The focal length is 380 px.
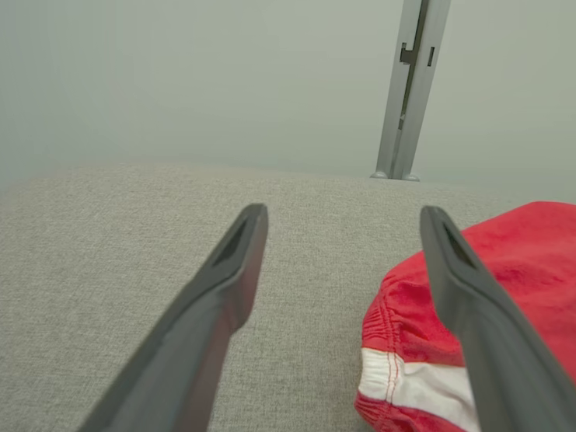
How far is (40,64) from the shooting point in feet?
2.401

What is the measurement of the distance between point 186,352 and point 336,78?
2.332ft

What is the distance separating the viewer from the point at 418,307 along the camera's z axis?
20.3 cm

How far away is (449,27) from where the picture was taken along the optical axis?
0.641 m

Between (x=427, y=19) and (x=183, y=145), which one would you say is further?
(x=183, y=145)

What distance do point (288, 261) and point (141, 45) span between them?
0.588 meters

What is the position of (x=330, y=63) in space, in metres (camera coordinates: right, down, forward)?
(0.081, -0.289, 0.694)

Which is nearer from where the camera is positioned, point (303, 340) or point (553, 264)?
point (553, 264)

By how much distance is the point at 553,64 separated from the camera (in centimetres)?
65.8

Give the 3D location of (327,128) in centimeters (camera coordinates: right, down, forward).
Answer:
(8.3, -18.0, 76.2)

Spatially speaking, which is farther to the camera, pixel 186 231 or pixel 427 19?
pixel 427 19

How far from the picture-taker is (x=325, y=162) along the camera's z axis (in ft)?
2.623

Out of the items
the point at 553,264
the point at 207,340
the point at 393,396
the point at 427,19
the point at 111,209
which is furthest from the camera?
the point at 427,19

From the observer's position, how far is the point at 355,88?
2.348ft

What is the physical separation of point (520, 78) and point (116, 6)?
0.760m

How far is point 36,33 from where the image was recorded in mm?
704

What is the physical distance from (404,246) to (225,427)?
0.206 metres

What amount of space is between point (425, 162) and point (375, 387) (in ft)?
2.249

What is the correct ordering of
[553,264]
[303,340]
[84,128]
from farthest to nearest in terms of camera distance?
[84,128] → [303,340] → [553,264]

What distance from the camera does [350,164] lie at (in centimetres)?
79.9

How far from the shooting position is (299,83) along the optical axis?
2.358 ft

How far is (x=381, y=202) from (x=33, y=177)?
40.0cm

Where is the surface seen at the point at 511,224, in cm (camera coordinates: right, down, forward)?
(16.2, 0.6, 25.9)
